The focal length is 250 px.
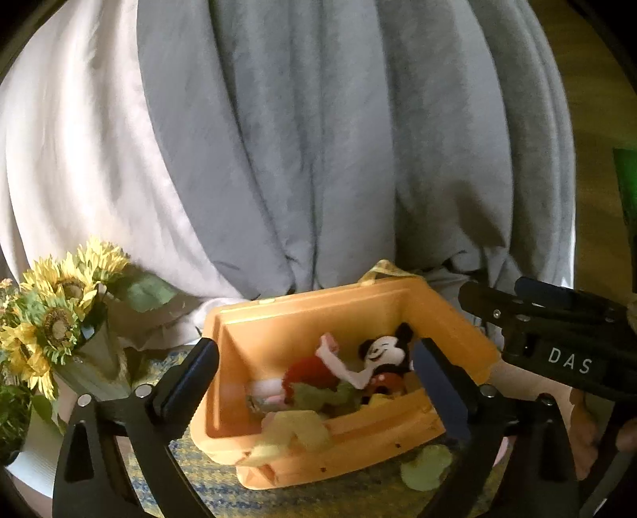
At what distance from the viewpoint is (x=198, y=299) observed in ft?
1.376

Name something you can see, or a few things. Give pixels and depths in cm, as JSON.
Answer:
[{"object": "orange bin", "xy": [350, 303], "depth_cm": 31.6}, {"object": "mouse plush", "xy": [384, 355], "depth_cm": 28.2}]

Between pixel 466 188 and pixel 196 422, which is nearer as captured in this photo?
pixel 196 422

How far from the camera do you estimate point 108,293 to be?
31.2cm

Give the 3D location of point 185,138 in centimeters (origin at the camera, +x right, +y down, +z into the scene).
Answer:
(-16.4, -16.5, 24.4)

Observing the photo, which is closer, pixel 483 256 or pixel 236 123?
pixel 236 123

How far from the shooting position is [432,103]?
25.1 centimetres

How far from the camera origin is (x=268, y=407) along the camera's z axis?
0.275 meters

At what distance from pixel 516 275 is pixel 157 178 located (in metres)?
0.614

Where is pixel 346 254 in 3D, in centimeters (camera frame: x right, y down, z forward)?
(4.5, -2.4, 35.4)

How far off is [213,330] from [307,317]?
0.119 meters

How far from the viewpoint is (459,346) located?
0.230 meters

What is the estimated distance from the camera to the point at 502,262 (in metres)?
0.333

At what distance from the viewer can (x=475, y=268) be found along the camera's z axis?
0.395 m

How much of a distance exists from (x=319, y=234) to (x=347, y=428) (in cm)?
26.1

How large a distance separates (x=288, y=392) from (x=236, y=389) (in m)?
0.063

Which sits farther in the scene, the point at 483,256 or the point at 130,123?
the point at 483,256

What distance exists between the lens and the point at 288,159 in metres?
0.293
